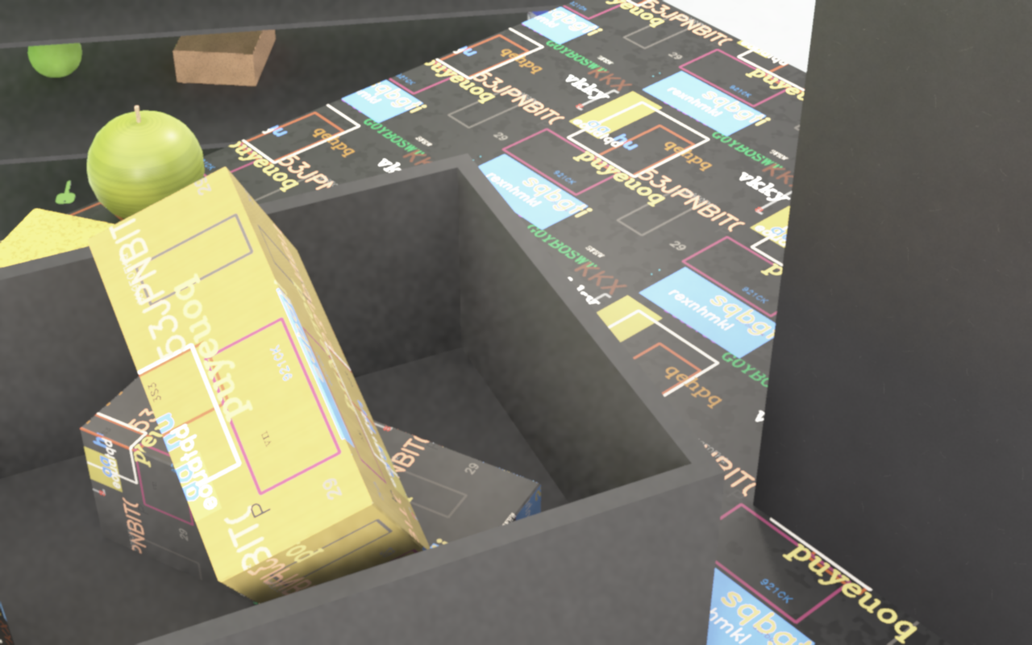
the box at 252,393 z distance from camera (mm):
656
viewer distance to the spot at pixel 757,134 (mm):
1109
the spot at pixel 315,19 vs the spot at pixel 150,483 closest:
spot at pixel 150,483
